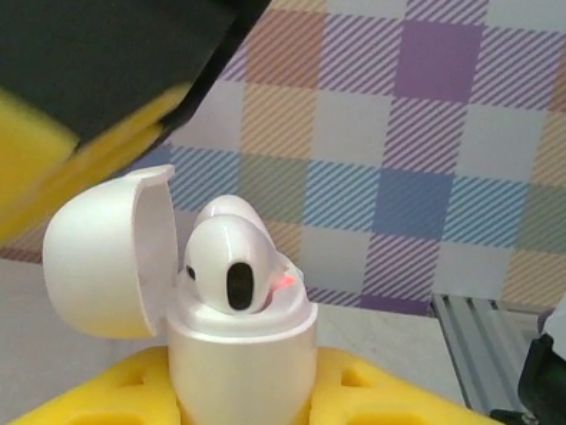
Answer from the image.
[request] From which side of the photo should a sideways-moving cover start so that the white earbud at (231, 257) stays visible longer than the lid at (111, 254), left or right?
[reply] Left
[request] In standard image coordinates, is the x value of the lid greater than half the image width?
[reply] No
